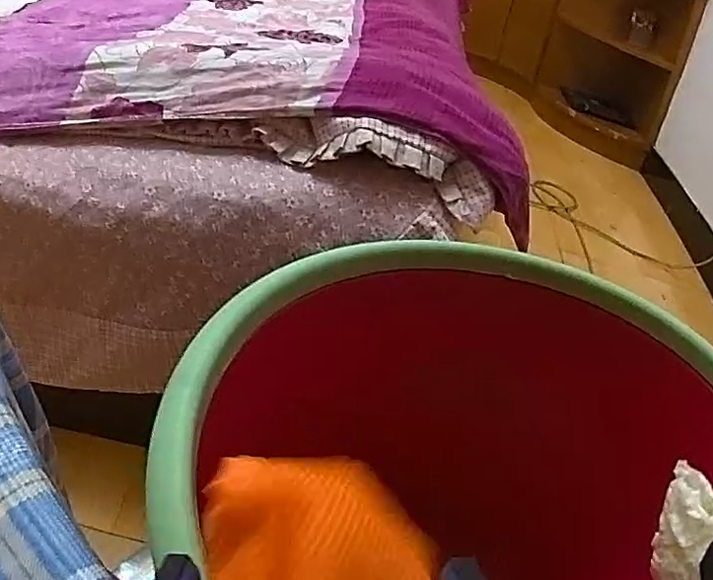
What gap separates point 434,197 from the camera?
58.3 centimetres

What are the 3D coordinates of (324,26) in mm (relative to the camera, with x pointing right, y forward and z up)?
(-45, 910, 428)

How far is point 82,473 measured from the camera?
753 millimetres

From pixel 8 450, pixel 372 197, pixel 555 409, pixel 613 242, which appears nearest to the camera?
pixel 8 450

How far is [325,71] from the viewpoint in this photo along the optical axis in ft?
1.957

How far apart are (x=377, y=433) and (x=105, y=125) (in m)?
0.475

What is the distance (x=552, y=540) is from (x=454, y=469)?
75 mm

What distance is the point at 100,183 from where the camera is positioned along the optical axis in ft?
1.882

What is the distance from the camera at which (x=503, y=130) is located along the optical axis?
60.3 centimetres

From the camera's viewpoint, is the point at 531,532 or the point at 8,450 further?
the point at 531,532

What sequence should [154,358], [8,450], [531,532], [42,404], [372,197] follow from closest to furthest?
[8,450]
[531,532]
[372,197]
[154,358]
[42,404]

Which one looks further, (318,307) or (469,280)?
(469,280)

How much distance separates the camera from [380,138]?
55.6 cm

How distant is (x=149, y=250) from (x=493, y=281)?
15.90 inches

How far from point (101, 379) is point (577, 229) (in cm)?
136.2

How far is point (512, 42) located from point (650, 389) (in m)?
2.585

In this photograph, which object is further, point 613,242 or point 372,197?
point 613,242

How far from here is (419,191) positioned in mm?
581

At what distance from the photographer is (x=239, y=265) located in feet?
1.918

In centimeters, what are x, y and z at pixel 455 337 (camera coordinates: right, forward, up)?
(4.8, 29.4, -2.3)

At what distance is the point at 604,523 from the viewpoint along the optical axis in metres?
0.294

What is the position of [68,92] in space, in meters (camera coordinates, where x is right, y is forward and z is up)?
(-0.315, 0.607, 0.237)

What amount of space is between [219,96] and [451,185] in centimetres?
24.8
